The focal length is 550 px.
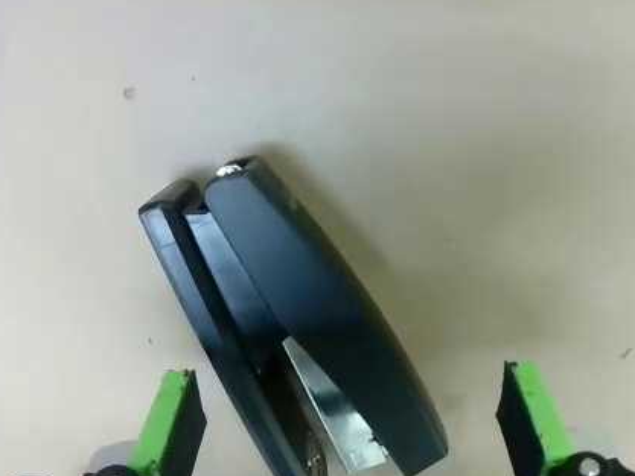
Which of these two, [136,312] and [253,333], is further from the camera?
[136,312]

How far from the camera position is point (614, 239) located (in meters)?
0.166

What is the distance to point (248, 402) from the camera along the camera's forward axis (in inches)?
6.09

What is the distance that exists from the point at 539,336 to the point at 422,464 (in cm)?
6.0

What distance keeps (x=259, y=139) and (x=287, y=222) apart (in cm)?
3.4

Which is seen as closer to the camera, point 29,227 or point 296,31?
point 296,31

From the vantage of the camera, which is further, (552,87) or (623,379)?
(623,379)

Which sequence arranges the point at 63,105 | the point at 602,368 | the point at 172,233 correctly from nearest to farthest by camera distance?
the point at 172,233 → the point at 63,105 → the point at 602,368

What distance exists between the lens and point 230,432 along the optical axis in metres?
0.200

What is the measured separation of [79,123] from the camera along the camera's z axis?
0.535 ft

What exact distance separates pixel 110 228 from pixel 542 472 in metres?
0.148

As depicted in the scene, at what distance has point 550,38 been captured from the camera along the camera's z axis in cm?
14.6

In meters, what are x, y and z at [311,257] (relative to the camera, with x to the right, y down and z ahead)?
(-0.002, 0.005, 0.145)

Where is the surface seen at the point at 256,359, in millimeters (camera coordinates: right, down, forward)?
(-18, 35, 155)

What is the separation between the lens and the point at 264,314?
0.153 metres

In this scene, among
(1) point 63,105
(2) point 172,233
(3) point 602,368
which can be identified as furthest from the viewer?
(3) point 602,368

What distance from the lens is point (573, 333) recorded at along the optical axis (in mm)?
178

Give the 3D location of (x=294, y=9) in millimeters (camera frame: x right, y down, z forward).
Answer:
(-7, -66, 149)

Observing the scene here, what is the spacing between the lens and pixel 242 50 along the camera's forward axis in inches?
6.04

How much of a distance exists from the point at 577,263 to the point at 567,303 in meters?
0.015

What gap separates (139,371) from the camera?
0.193 metres

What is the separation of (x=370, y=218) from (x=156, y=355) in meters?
0.092

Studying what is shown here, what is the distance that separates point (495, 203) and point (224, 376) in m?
0.098
